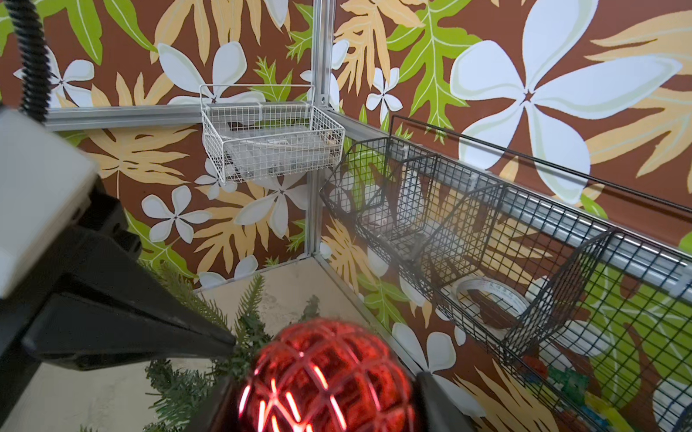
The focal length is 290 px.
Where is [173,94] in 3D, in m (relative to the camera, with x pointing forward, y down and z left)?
(0.555, -0.222, 0.339)

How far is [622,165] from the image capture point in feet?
1.04

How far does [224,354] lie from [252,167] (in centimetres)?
46.0

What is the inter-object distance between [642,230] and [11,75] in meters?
0.84

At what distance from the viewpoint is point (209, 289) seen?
719mm

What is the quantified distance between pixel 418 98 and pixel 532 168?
0.21 meters

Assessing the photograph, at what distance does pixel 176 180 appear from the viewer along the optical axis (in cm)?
62.5

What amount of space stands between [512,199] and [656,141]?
0.408 feet

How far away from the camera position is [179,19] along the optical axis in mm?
517

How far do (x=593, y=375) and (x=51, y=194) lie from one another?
0.52 metres

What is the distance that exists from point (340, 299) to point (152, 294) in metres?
0.65

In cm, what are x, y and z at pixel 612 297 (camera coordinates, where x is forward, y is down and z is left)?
(34.6, 8.5, -29.0)

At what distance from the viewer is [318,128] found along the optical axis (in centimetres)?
70.7

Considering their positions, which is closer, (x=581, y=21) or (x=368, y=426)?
(x=368, y=426)

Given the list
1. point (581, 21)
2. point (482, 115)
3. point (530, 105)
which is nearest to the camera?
point (581, 21)

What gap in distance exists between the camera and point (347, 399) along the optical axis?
6.7 cm

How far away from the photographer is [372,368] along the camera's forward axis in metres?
0.07

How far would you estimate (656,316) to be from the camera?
32.0 cm

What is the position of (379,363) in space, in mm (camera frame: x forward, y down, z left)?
(76, 36, -8)

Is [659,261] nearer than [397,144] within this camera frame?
Yes

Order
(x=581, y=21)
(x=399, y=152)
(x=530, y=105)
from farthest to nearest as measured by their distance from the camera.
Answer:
(x=399, y=152) → (x=530, y=105) → (x=581, y=21)

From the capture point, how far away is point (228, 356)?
139mm
